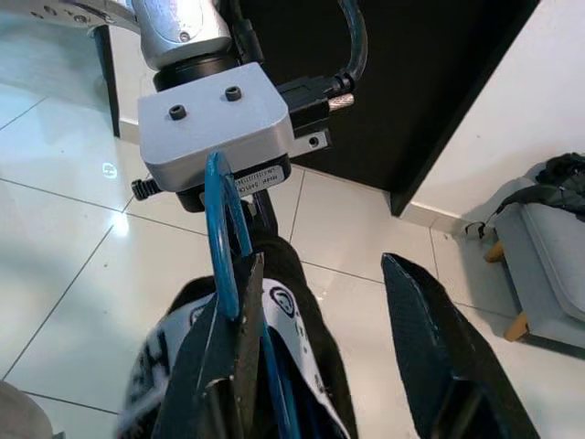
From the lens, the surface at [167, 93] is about 0.157 metres away.
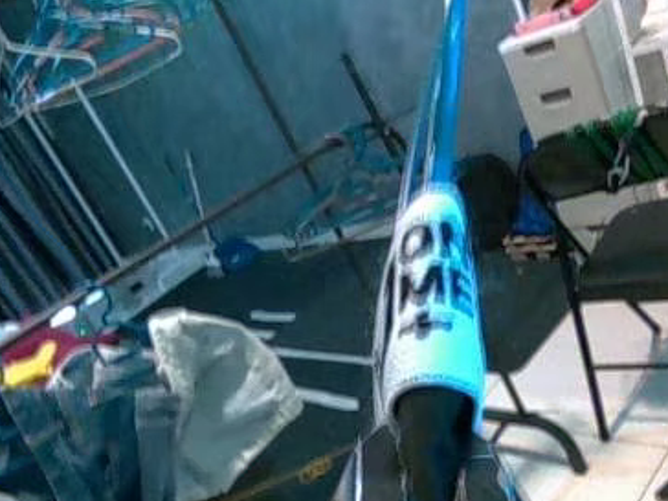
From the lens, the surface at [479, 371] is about 0.109 metres away.
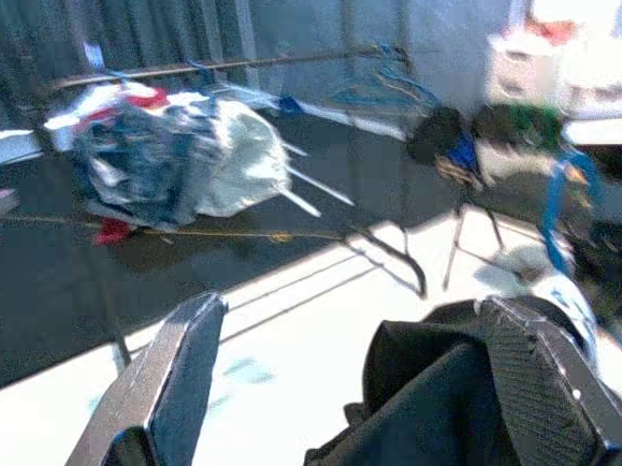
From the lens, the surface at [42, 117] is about 0.796 metres away.
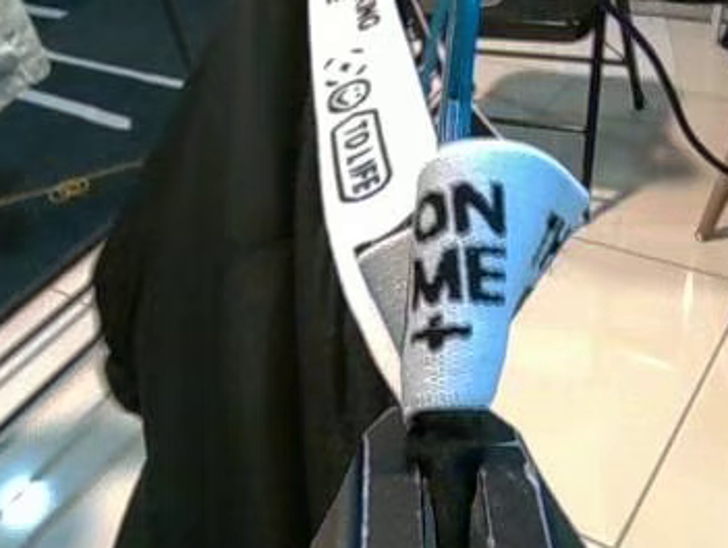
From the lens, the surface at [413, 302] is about 0.092 metres away.
